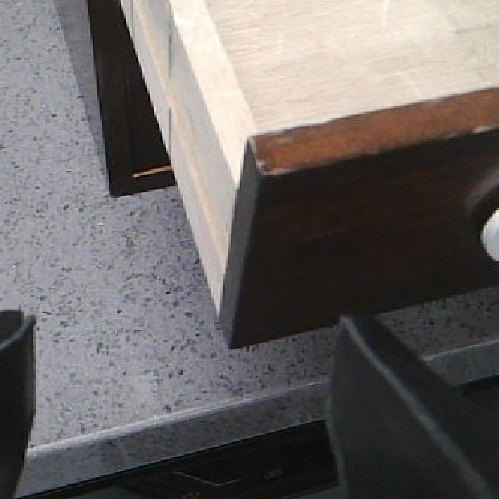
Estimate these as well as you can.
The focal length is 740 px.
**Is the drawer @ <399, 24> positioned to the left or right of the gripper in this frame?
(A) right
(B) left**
(A)

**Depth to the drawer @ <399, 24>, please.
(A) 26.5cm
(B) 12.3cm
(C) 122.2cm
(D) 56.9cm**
(A)

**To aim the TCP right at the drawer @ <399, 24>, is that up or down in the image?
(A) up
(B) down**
(A)

